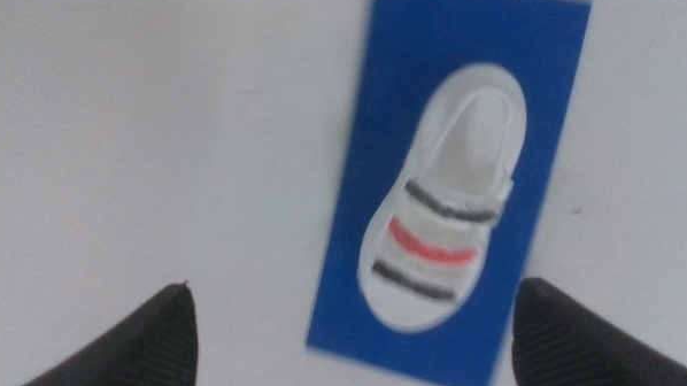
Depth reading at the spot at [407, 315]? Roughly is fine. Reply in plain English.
11 in.

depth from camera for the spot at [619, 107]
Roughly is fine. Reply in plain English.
I'd estimate 10 in.

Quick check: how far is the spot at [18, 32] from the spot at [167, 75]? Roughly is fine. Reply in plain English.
Roughly 4 in in a straight line.

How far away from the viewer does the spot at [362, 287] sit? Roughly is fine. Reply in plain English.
Looks like 11 in.

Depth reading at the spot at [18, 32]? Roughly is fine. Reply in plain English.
About 12 in.

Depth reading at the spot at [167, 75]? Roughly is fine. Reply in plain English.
Estimated at 11 in.

